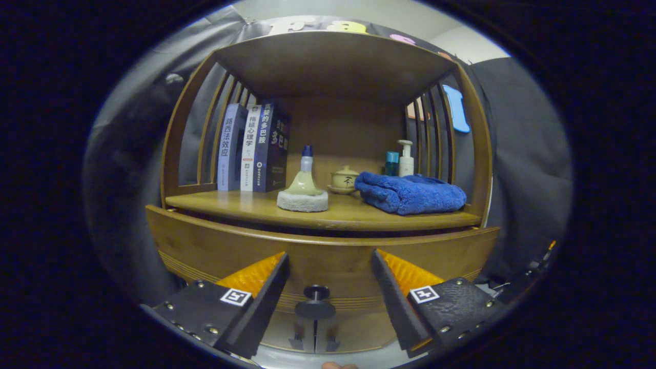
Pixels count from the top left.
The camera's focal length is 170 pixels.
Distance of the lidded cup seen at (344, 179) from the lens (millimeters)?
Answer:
The lidded cup seen at (344, 179) sits 419mm from the camera.
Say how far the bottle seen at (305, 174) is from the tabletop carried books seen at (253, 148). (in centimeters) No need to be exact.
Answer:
As the crow flies, the bottle seen at (305, 174) to the tabletop carried books seen at (253, 148) is 20cm.
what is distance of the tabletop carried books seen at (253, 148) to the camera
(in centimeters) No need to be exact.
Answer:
The range from the camera to the tabletop carried books seen at (253, 148) is 36cm.
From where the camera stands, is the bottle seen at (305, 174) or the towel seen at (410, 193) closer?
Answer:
Depth-wise, of the bottle seen at (305, 174) and the towel seen at (410, 193), the nearer is the towel.
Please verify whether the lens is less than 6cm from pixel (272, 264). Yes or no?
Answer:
no
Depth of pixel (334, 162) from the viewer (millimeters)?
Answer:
The distance between the lens and pixel (334, 162) is 538mm.
